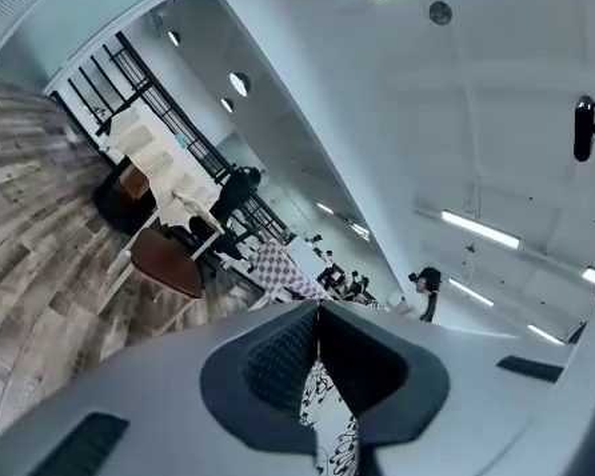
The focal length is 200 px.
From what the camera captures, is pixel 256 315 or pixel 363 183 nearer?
pixel 256 315

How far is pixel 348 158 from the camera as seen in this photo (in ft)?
10.06

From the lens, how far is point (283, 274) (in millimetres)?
2015

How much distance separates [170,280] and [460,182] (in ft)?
13.87

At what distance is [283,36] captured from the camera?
6.083ft

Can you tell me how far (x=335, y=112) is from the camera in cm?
265.5

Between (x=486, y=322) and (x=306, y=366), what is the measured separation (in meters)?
6.85

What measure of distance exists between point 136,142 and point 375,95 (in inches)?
136.98

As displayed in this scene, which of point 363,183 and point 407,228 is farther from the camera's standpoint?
point 407,228

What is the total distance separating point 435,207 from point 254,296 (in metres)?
4.12

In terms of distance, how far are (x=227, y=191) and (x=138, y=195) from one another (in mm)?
966

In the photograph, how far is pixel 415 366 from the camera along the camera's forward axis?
0.182 feet

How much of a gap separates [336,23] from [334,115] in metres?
1.42

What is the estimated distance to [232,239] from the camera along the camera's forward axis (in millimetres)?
1912

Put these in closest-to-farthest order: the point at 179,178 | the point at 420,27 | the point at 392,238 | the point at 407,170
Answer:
the point at 179,178, the point at 420,27, the point at 407,170, the point at 392,238

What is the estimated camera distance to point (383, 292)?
5769 mm

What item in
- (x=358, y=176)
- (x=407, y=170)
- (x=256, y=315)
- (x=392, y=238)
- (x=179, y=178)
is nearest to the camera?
(x=256, y=315)

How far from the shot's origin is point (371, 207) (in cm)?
374.1

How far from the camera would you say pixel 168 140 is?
1289 mm

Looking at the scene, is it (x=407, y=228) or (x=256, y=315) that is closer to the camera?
(x=256, y=315)

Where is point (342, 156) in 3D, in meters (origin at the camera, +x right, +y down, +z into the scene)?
(0.715, -1.298, 2.997)

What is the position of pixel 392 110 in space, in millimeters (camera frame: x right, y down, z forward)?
(1696, -2238, 2878)

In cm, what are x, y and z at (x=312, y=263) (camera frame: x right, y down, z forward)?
(16.9, 28.6, 226.9)
